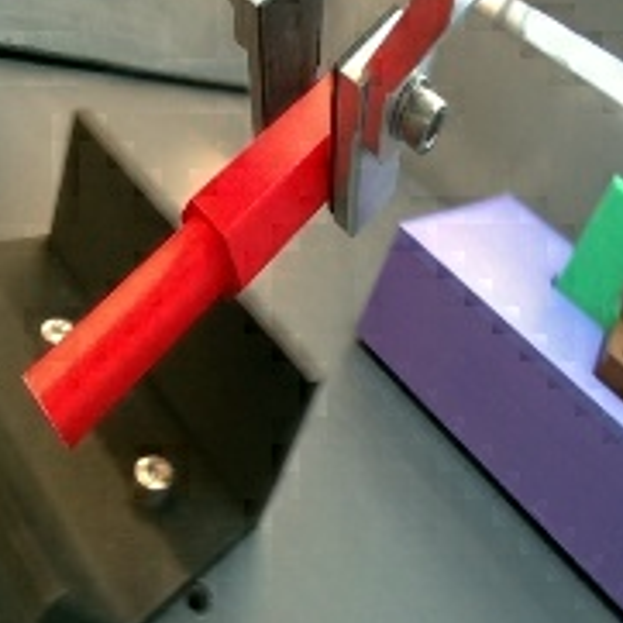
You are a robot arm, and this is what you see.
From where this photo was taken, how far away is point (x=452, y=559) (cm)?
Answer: 20.9
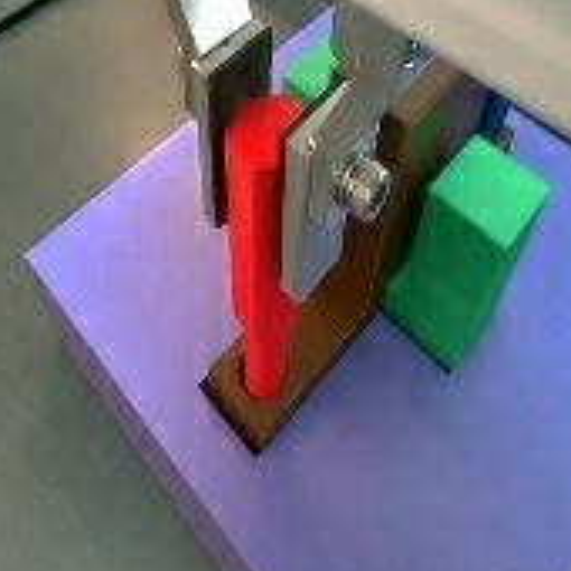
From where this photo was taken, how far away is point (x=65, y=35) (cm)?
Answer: 41.1
